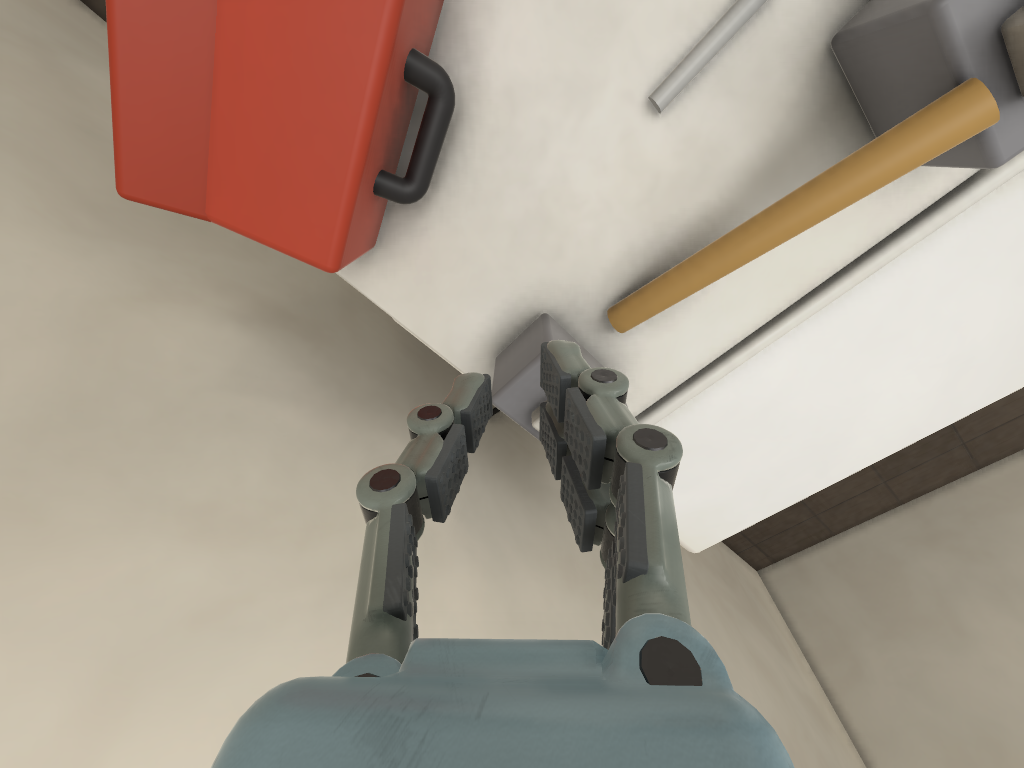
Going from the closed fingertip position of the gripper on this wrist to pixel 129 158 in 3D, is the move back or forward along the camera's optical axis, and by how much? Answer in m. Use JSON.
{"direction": "forward", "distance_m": 0.097}

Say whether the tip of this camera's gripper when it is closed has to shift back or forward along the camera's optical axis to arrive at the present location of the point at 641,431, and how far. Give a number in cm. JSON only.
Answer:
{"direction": "back", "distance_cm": 5.3}

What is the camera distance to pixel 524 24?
28.9 cm

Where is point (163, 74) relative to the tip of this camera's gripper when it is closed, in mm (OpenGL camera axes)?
(-205, 188, -81)

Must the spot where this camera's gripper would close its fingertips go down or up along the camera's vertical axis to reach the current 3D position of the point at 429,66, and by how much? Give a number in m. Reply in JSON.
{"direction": "up", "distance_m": 0.226}

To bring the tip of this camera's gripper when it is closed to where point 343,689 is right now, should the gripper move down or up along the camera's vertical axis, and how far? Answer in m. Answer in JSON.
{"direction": "down", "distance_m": 0.031}

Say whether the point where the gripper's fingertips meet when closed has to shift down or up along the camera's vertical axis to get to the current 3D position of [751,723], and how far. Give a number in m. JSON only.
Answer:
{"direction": "down", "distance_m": 0.031}

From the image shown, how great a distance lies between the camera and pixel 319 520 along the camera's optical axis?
0.535 m

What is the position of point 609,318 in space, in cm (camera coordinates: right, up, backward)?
(9.8, 6.6, -38.9)

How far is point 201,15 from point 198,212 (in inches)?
4.42

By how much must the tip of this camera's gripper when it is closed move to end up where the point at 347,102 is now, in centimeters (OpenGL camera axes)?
(-10.3, 18.2, -9.5)

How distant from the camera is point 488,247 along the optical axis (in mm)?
372

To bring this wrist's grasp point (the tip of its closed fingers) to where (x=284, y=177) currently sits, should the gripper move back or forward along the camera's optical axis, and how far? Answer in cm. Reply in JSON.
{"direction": "forward", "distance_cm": 11.7}

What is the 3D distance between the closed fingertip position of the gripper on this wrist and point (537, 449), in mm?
1006

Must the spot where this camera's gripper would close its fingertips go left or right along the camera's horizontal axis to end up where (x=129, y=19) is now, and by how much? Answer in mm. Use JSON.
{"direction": "left", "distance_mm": 208}

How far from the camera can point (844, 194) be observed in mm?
261

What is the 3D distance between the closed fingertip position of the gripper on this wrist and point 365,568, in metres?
0.077

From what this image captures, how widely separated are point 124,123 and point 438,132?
0.190 meters

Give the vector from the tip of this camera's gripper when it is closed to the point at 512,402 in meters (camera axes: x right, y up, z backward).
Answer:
(-0.001, -0.009, -0.211)
